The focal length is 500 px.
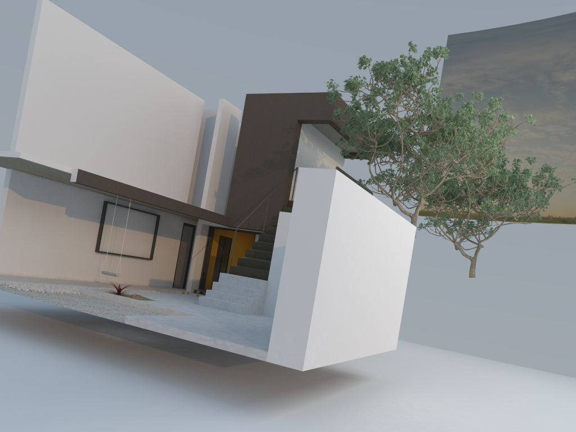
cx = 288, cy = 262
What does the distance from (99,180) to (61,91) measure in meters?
2.76

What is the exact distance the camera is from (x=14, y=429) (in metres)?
4.28

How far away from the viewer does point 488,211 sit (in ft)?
52.7

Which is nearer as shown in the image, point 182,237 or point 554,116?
point 182,237

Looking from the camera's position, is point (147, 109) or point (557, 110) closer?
point (147, 109)

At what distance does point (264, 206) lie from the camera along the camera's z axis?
43.8 ft

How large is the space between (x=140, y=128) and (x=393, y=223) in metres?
8.03

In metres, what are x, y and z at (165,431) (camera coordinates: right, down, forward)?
(-1.19, 1.64, 4.85)

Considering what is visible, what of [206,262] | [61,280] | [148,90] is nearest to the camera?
[61,280]

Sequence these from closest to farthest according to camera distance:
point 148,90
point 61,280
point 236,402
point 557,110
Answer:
1. point 236,402
2. point 61,280
3. point 148,90
4. point 557,110

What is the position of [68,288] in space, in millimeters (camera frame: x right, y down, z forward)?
(-4375, 517, 9917)

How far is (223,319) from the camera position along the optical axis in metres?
8.47

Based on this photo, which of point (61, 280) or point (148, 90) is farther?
point (148, 90)

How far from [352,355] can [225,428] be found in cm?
259

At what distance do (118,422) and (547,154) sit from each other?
20.9 meters

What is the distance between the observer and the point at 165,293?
11.7 metres

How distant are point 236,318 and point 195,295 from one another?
5.09m

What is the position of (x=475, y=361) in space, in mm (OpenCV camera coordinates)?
(5749, 3044, 15266)

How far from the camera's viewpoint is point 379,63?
356 inches

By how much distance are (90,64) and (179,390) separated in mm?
8606

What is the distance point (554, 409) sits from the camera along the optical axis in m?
9.51

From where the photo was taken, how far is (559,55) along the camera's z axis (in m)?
20.8

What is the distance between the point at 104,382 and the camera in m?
6.19
